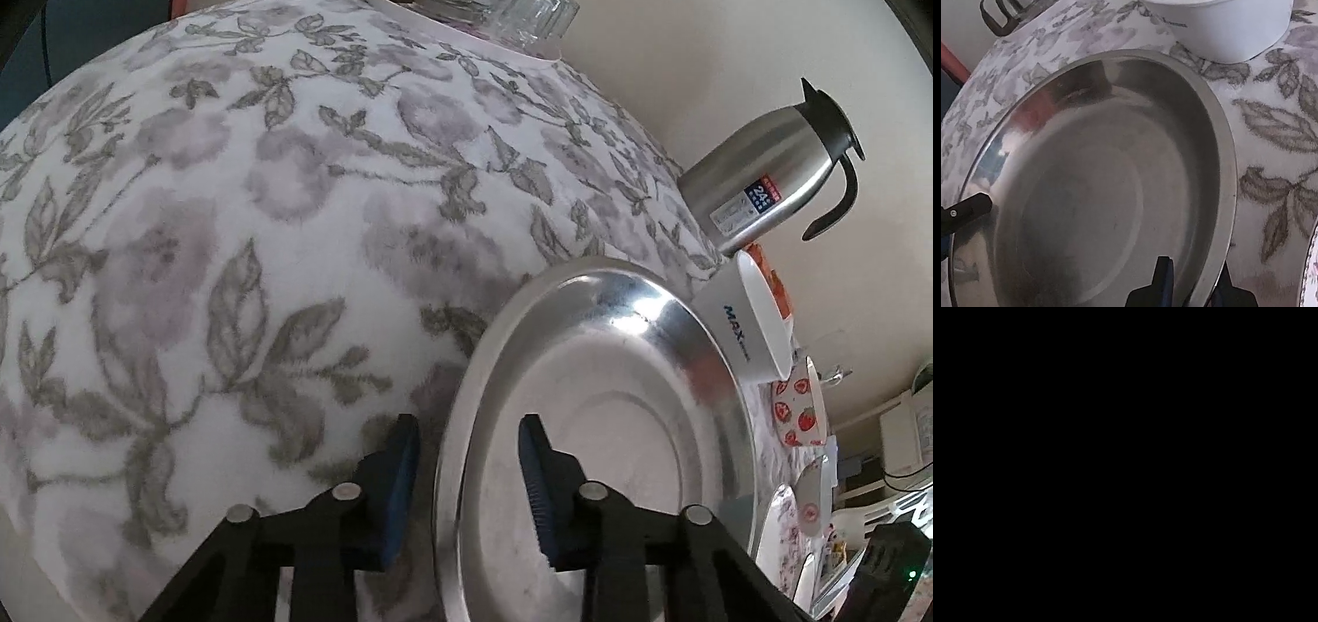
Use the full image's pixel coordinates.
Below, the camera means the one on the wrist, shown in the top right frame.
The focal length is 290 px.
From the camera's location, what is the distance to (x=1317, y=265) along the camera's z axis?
0.265ft

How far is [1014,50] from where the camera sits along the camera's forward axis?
0.450m

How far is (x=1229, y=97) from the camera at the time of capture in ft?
0.560

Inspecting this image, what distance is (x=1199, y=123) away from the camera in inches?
5.59

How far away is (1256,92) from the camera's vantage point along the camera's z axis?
162 millimetres

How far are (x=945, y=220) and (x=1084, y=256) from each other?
0.109 m

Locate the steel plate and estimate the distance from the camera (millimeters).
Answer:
(1098, 197), 179 millimeters

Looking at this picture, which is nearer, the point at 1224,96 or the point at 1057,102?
the point at 1224,96

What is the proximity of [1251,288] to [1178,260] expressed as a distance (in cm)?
3.8

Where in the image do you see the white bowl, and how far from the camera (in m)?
(1220, 0), 0.133 m

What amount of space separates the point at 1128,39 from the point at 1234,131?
0.161 m

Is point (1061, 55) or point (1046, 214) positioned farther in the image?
point (1061, 55)

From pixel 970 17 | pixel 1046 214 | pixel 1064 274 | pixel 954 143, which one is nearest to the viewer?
pixel 1064 274

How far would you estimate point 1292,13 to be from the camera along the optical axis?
0.185 meters

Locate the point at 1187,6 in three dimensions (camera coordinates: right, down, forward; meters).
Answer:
(0.028, -0.084, 0.145)

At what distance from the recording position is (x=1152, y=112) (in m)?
0.185

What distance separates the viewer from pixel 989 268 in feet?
0.645

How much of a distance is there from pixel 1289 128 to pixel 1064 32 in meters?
0.330

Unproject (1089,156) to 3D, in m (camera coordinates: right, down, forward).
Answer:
(-0.028, 0.001, 0.200)
